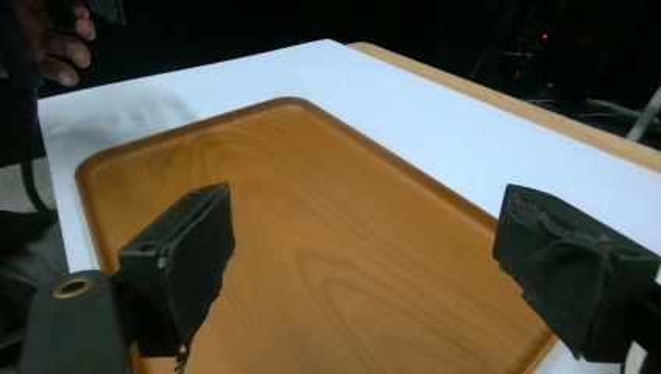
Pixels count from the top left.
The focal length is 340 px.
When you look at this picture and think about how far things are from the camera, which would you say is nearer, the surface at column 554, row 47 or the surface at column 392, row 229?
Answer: The surface at column 392, row 229
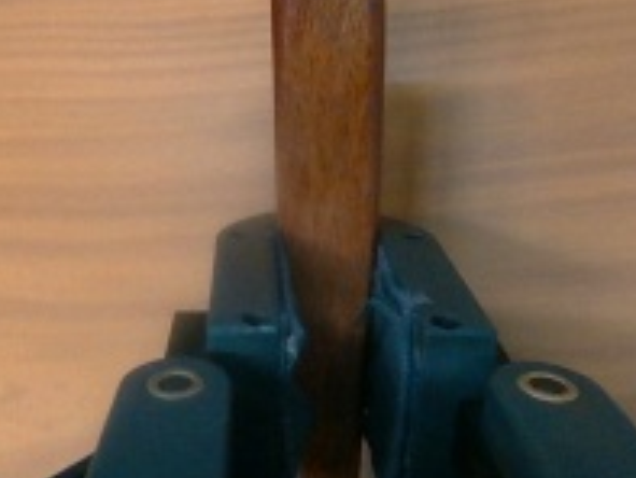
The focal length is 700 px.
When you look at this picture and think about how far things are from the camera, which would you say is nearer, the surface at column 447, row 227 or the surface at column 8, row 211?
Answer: The surface at column 447, row 227
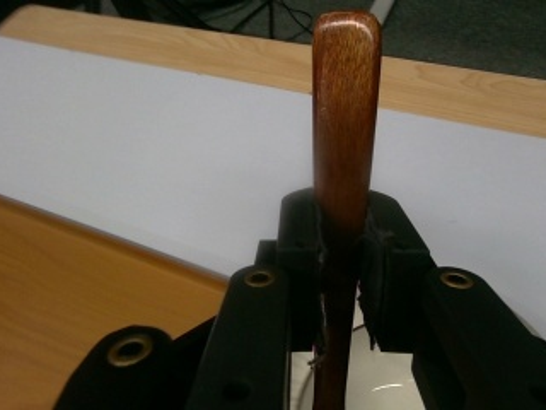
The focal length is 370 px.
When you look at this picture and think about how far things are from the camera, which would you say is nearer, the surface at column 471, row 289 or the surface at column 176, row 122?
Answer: The surface at column 471, row 289
